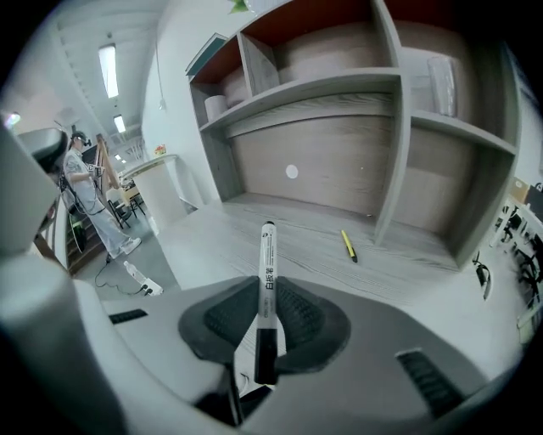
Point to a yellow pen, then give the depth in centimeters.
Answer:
[348,245], 25.5 centimeters

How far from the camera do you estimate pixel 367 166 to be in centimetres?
27.7

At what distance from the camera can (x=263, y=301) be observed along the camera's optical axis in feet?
0.334

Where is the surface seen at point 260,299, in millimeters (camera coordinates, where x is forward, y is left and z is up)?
(102, 10, -76)

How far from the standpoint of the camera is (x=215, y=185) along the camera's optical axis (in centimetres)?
54.1

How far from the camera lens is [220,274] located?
25.1cm

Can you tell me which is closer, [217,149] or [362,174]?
[362,174]

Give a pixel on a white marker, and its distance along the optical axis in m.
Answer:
(266, 263), 0.118 m

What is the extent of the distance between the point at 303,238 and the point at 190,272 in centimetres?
28.9

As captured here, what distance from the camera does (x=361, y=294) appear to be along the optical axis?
168 millimetres

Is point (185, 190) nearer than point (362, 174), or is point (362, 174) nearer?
point (362, 174)

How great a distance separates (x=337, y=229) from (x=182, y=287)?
398 millimetres

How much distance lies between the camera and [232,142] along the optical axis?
524 millimetres

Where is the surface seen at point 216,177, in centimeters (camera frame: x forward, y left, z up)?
(53.5, 24.1, 16.5)

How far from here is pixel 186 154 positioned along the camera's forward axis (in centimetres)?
94.7

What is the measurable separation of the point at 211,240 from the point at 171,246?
15.1 cm

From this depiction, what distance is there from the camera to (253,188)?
0.604 m

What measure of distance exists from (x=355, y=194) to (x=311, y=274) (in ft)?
0.891
